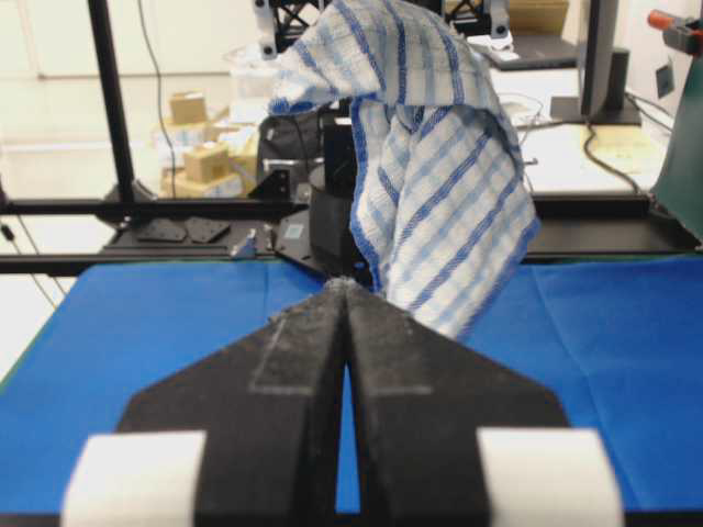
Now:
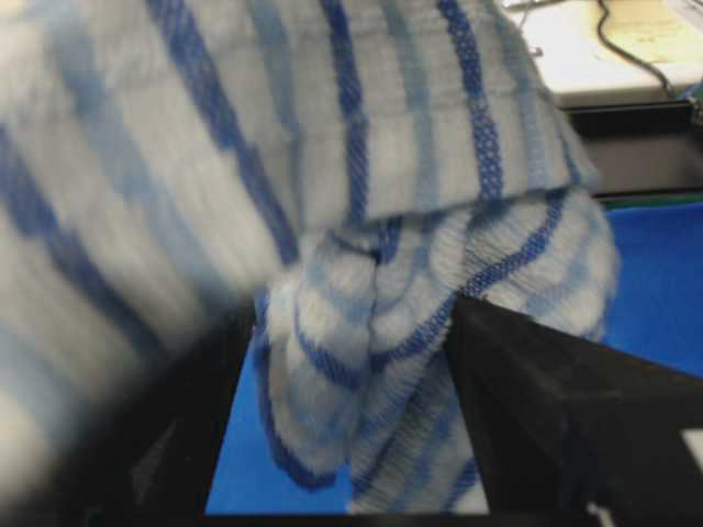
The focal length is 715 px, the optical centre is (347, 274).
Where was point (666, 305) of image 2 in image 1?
[611, 326]
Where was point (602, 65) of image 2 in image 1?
[586, 173]
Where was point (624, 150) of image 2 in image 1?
[593, 228]
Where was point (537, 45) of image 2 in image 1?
[533, 156]
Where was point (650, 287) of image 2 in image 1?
[601, 314]
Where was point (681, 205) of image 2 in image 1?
[631, 263]
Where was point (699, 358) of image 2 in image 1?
[631, 358]
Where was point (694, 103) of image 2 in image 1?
[651, 198]
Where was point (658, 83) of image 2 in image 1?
[631, 188]
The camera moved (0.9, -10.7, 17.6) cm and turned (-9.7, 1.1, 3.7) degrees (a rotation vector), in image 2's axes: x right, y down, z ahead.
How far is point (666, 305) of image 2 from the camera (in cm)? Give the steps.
Same point in image 1: (611, 326)
Lens distortion: small
With the camera's turn undone = (611, 326) rotated by (9.7, -1.1, -3.7) degrees = (595, 188)
Parallax in y = 188 - 305 = -117 px
Pixels from centre = 188 - 274 = -86 px
Depth = (focal length * move down - pixels from centre * move ahead) / parallax = (715 * (-10.7) - (-86) * 17.6) / (-117) = (-7650.5 - (-1513.6)) / (-117) = -6136.9 / (-117) = 52.5 cm
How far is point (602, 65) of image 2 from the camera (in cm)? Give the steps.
Same point in image 1: (586, 173)
Lens distortion: small
With the camera's turn undone = (586, 173) rotated by (9.7, -1.1, -3.7) degrees = (569, 31)
Parallax in y = 31 - 65 = -34 px
Pixels from centre = 31 - 274 = -243 px
Depth = (focal length * move down - pixels from centre * move ahead) / parallax = (715 * (-10.7) - (-243) * 17.6) / (-34) = (-7650.5 - (-4276.8)) / (-34) = -3373.7 / (-34) = 99.2 cm
